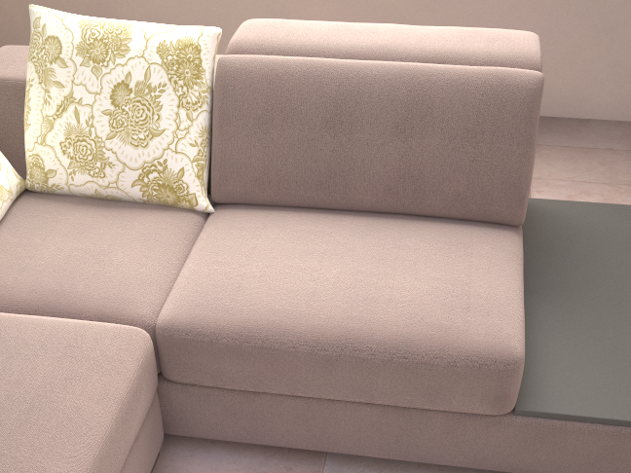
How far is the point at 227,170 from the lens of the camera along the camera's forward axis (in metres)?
2.29

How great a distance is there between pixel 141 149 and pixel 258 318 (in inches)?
24.2

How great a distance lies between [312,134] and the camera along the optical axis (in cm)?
226

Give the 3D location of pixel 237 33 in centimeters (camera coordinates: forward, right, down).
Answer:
(245, -20, -50)

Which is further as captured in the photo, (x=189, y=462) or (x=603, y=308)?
(x=603, y=308)

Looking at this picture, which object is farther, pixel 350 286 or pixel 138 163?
pixel 138 163

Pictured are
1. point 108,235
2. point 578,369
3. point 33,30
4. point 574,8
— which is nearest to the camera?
point 578,369

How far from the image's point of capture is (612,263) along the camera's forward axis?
238 cm

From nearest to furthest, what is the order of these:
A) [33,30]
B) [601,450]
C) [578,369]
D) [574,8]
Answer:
[601,450] < [578,369] < [33,30] < [574,8]

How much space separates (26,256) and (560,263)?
52.9 inches

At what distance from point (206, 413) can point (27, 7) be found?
255 centimetres

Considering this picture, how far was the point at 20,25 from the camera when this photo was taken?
4003 millimetres

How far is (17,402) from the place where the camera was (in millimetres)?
1622

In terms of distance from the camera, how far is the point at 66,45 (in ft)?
7.62

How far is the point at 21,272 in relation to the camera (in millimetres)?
2029

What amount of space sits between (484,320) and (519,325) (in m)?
0.08

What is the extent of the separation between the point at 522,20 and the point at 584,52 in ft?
0.89

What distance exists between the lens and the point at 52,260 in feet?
6.79

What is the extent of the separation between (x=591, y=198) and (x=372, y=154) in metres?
1.28

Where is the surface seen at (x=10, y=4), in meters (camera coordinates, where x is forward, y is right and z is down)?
(3.97, -1.26, -0.93)

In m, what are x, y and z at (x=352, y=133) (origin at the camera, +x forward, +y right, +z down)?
(2.24, 0.09, -0.24)

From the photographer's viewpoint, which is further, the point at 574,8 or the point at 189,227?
the point at 574,8

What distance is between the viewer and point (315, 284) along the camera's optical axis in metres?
1.98
